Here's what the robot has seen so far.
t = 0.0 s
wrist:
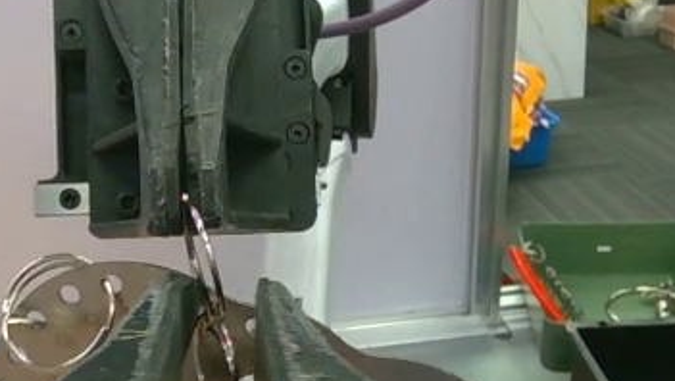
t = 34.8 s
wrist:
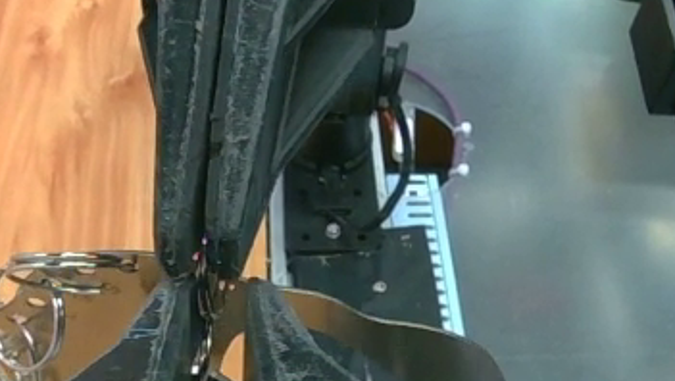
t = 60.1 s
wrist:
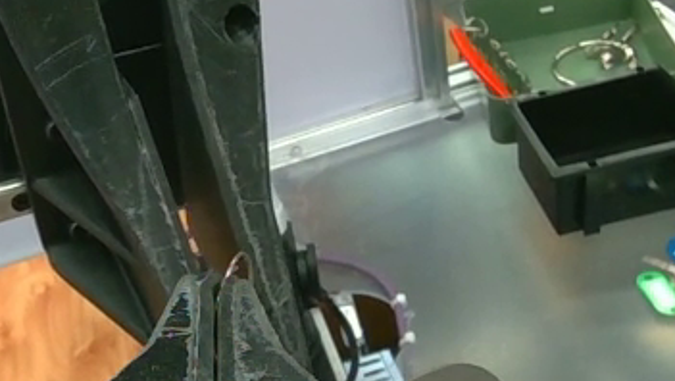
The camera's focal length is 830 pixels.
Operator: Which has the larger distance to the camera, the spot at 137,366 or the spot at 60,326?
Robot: the spot at 60,326
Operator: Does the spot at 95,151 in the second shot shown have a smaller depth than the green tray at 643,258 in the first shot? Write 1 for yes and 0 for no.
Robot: 1
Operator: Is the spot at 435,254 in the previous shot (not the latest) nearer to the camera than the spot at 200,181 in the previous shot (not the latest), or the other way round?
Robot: the spot at 200,181 in the previous shot (not the latest)
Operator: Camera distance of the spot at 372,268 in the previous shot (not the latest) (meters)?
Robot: 0.60 meters
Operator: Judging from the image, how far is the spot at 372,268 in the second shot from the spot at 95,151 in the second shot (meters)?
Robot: 0.24 meters
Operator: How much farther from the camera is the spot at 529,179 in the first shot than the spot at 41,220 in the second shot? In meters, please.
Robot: 2.73 meters
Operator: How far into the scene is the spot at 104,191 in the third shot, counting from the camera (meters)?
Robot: 0.16 meters
